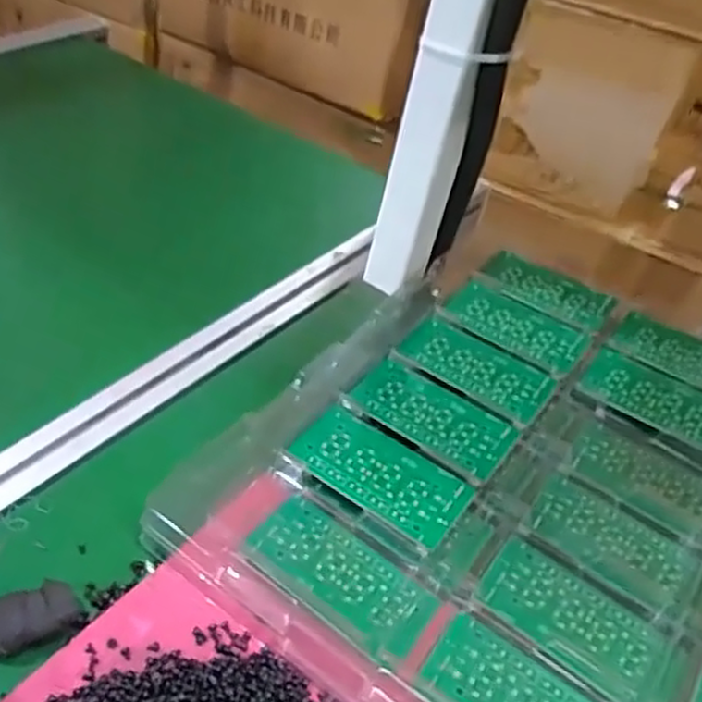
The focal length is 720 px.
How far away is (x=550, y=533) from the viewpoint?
1.548 feet

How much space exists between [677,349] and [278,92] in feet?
2.817

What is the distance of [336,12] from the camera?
112.0 centimetres

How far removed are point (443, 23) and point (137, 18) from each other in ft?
3.234

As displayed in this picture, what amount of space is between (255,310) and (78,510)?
24.6cm

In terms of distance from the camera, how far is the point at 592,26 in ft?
3.180

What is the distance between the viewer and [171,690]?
1.128 ft

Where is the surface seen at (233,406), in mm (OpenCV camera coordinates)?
(-89, 42, 526)

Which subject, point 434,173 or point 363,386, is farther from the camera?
point 434,173

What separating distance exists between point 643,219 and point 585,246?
78mm

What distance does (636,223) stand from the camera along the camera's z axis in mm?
1066

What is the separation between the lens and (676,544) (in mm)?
490

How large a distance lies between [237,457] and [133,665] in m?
0.153

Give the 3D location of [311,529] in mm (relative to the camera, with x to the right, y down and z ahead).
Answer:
(-26, 108, 434)

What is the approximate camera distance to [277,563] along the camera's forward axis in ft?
1.330

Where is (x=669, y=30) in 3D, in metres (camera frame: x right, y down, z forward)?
(0.358, -0.371, 0.941)

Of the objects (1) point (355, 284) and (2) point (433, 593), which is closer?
(2) point (433, 593)

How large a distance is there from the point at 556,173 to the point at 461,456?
71.0 cm

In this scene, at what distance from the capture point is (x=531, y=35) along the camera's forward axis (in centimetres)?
101.1

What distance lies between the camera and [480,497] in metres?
0.468

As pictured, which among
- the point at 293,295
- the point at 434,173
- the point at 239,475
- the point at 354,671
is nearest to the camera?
the point at 354,671

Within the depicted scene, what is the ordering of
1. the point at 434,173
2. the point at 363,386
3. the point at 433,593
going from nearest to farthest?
1. the point at 433,593
2. the point at 363,386
3. the point at 434,173

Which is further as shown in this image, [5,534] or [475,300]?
[475,300]
